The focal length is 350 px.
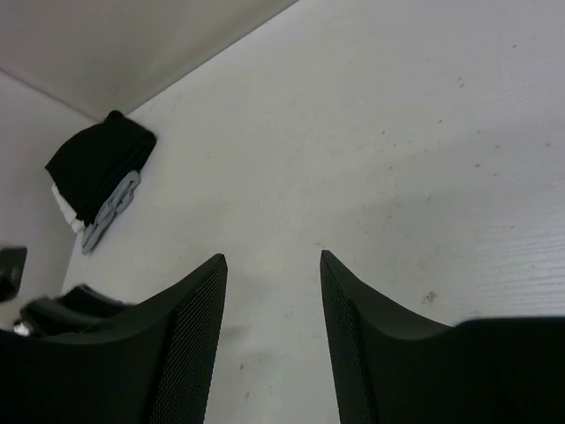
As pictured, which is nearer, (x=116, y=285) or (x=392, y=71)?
(x=392, y=71)

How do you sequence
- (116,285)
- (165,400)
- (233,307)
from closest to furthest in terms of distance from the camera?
(165,400)
(233,307)
(116,285)

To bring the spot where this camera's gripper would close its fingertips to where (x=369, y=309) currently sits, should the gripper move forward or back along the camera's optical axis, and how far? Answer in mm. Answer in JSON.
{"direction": "back", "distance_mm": 64}

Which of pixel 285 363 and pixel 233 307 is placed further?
pixel 233 307

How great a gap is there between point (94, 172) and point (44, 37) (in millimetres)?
270

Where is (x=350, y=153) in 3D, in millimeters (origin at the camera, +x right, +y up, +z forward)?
(67, 63, 352)

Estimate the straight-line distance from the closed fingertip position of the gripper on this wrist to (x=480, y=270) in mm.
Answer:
175

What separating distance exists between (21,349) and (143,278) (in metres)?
0.518

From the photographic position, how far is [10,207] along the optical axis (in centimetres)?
70.8

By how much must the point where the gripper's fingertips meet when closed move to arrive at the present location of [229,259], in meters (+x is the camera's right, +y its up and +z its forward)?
(-0.059, -0.033, 0.264)

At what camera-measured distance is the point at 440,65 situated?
319 millimetres

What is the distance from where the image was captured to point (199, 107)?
58.2cm

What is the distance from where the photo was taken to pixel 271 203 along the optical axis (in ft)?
1.311

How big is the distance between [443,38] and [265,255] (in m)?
0.278

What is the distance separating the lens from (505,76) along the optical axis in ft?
0.912

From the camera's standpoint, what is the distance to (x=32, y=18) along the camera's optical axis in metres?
0.597

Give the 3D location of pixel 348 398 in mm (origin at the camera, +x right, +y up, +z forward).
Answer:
(16, -46, 87)

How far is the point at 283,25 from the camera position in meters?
0.505

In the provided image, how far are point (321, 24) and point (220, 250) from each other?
0.319 meters

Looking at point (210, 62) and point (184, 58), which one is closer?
point (210, 62)

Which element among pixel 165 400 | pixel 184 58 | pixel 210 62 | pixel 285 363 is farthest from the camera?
pixel 184 58

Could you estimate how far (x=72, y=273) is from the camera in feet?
2.263

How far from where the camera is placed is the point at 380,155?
12.92 inches

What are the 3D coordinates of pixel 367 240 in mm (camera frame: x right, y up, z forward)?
(74, -23, 308)

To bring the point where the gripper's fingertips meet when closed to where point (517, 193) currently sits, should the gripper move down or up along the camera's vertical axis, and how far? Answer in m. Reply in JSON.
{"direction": "up", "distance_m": 0.035}

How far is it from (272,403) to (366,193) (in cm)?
21.2

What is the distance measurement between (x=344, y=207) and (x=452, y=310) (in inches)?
5.17
